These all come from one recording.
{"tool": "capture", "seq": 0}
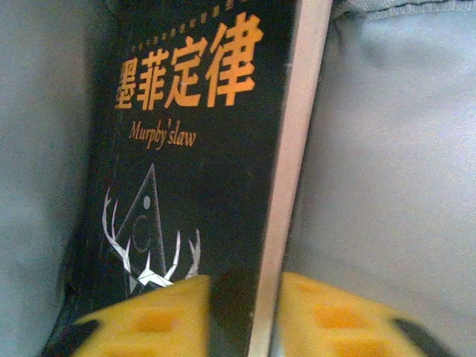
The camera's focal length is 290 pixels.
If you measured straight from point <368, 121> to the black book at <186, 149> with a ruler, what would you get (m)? 0.067
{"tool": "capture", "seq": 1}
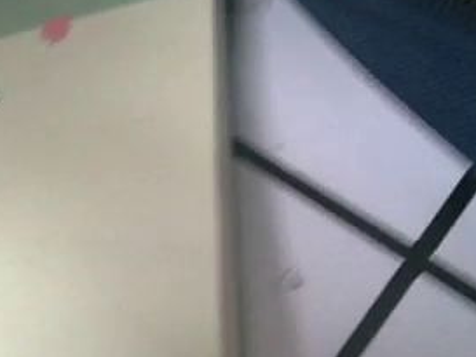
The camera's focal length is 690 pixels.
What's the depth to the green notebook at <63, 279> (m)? 0.139
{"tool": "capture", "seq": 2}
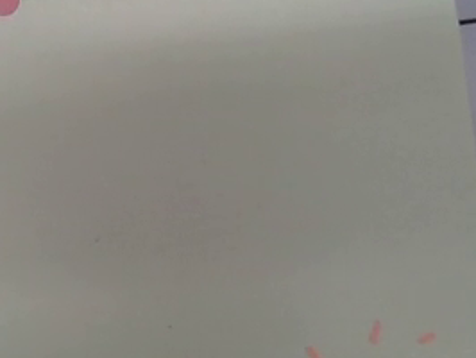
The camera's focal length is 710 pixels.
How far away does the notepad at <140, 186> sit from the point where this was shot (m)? 0.091
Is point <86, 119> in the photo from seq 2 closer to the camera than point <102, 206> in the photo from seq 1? Yes.
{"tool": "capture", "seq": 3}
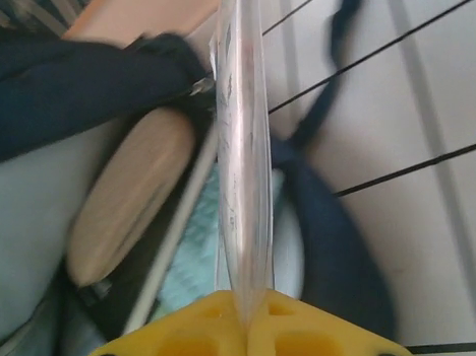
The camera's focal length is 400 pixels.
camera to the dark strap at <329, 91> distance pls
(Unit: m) 0.314
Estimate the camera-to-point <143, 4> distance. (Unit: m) 0.538
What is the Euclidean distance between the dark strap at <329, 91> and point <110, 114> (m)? 0.167
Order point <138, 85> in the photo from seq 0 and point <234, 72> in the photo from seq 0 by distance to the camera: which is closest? point <234, 72> in the photo from seq 0
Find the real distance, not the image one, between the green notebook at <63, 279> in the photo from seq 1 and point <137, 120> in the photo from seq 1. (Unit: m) 0.036
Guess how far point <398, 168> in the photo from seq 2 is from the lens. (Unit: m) 0.095
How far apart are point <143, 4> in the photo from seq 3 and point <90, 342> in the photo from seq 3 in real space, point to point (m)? 0.426
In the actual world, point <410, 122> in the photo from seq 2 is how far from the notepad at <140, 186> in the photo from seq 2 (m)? 0.037
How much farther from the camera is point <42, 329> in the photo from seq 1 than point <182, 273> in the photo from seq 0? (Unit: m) 0.030
